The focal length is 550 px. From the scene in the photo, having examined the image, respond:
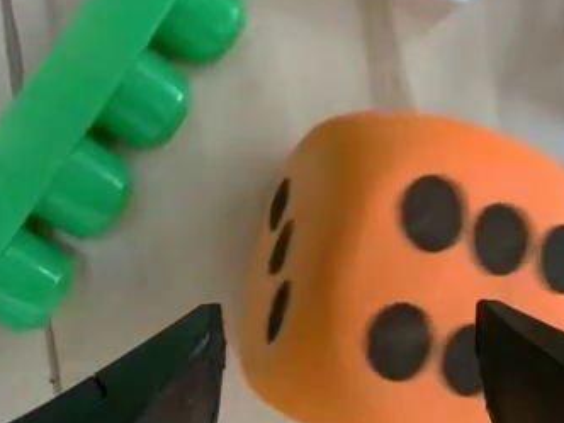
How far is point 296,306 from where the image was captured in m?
0.125

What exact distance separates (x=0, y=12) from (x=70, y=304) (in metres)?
0.093

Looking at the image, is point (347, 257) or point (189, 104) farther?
point (189, 104)

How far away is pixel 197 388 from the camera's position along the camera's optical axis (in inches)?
3.35

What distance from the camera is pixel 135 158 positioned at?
18.4 cm

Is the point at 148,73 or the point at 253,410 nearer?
the point at 148,73

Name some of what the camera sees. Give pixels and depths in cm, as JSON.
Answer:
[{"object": "orange foam die", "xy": [422, 293], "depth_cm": 11.9}]

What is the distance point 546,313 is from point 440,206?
37 millimetres

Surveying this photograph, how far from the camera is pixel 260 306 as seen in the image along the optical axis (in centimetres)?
15.5

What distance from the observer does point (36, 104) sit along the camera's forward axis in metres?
0.148

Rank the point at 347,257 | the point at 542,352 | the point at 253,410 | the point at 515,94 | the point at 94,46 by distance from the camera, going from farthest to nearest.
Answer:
the point at 515,94
the point at 253,410
the point at 94,46
the point at 347,257
the point at 542,352

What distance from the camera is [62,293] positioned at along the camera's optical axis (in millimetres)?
157

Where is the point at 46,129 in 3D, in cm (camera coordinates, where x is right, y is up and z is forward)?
(-6.2, 2.1, 14.9)

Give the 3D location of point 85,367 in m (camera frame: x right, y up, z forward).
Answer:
(-0.063, -0.050, 0.177)

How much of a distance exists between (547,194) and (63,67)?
0.419ft

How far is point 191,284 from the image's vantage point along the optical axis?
0.187 meters

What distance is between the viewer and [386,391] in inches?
4.57

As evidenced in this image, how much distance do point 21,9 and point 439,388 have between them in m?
0.164
